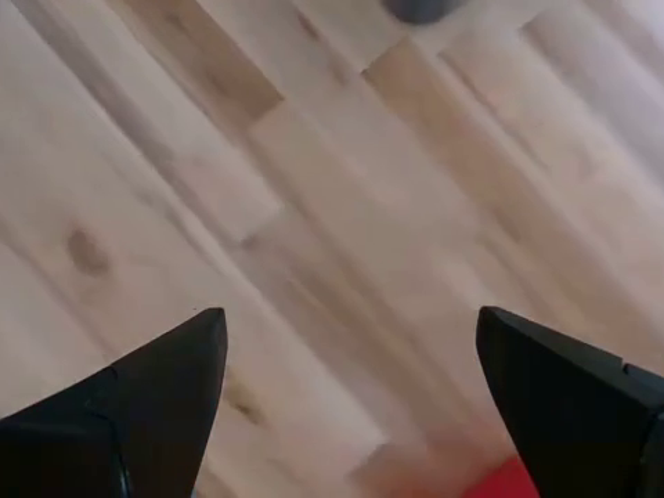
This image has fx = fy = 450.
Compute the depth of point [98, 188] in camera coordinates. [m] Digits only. 0.267
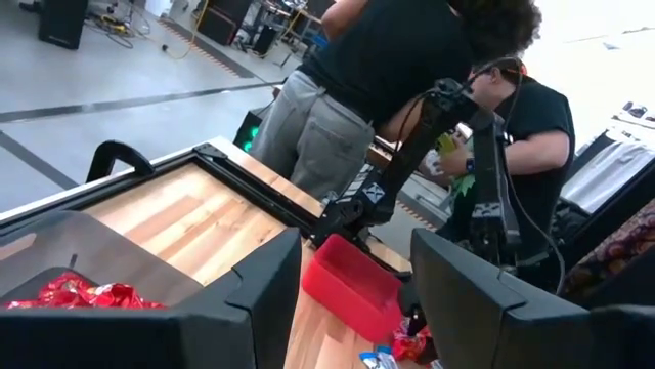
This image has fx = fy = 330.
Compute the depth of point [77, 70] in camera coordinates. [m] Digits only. 2.483
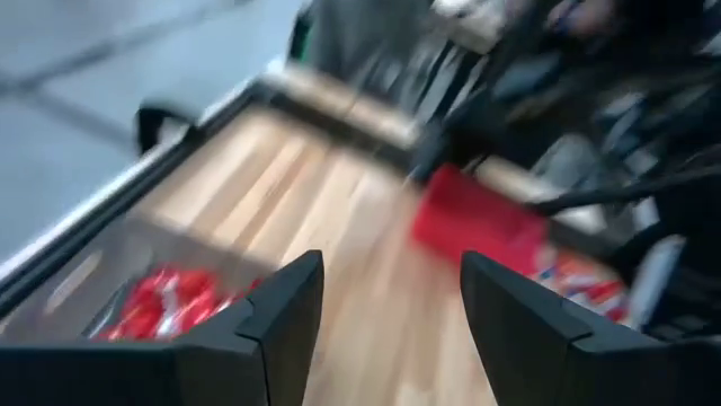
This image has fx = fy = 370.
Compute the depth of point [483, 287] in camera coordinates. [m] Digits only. 0.089
